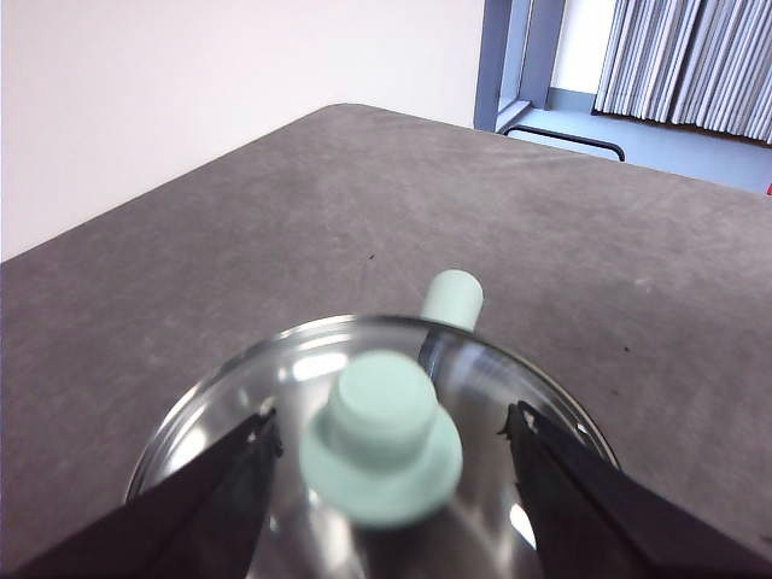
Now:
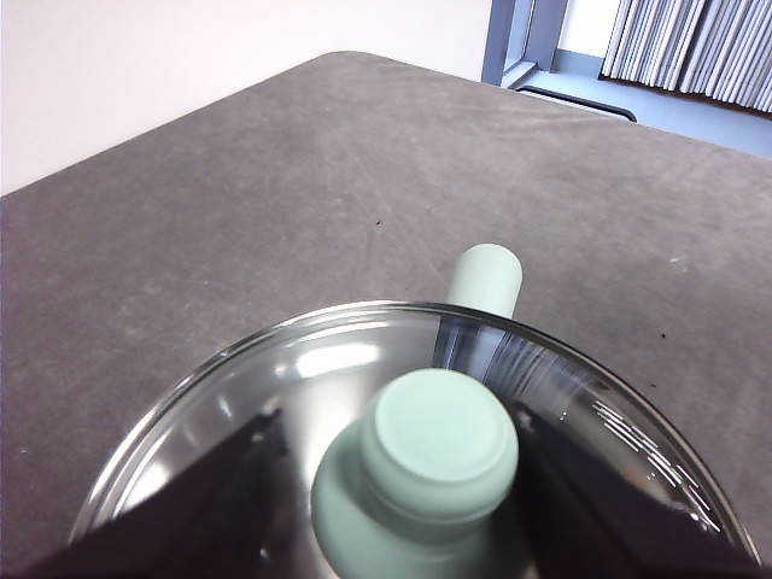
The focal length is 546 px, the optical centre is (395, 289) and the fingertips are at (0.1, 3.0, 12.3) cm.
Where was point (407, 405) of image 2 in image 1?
[360, 377]
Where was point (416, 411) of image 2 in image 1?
[369, 382]
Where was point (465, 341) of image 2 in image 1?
[423, 348]
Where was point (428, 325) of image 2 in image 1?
[394, 335]
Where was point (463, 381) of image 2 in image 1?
[399, 358]
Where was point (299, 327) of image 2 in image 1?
[293, 339]
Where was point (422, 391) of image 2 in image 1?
[371, 367]
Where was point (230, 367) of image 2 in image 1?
[235, 374]
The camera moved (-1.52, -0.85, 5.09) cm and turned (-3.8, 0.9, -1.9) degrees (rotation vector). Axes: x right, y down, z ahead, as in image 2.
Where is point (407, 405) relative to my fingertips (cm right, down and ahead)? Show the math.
Same point in image 1: (360, 377)
Lens distortion: small
Corrected for the turn = (360, 377) rotated by (3.8, -0.9, 1.9) degrees = (349, 339)
Disparity in y = 339 - 405 = -66 px
Pixels from centre = 339 - 289 = 50 px
Depth = (focal length * move down - pixels from centre * move ahead) / disparity = (546 * (-0.85) - 50 * 5.09) / (-66) = (-464.1 - 254.5) / (-66) = -718.6 / (-66) = 10.9 cm
Right of the camera = (x - centre x) * depth / focal length = (407 - 395) * 10.9 / 546 = 0.2 cm
Down from the camera = (y - centre y) * depth / focal length = (405 - 289) * 10.9 / 546 = 2.3 cm
From the fingertips = (right, down, depth) - fingertips = (0.2, 2.3, 10.9) - (0.1, 3.0, 12.3) = (0.1, -0.7, -1.4) cm
Between the fingers? maybe
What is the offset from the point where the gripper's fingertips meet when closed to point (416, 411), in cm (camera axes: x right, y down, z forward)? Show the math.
Same point in image 1: (369, 382)
Lens distortion: small
Corrected for the turn = (369, 382) rotated by (3.8, -0.9, 1.9) degrees = (358, 344)
Disparity in y = 344 - 411 = -67 px
Pixels from centre = 344 - 289 = 55 px
Depth = (focal length * move down - pixels from centre * move ahead) / disparity = (546 * (-0.85) - 55 * 5.09) / (-67) = (-464.1 - 279.95) / (-67) = -744.05 / (-67) = 11.1 cm
Right of the camera = (x - centre x) * depth / focal length = (416 - 395) * 11.1 / 546 = 0.4 cm
Down from the camera = (y - centre y) * depth / focal length = (411 - 289) * 11.1 / 546 = 2.5 cm
From the fingertips = (right, down, depth) - fingertips = (0.4, 2.5, 11.1) - (0.1, 3.0, 12.3) = (0.3, -0.5, -1.2) cm
Between the fingers? yes
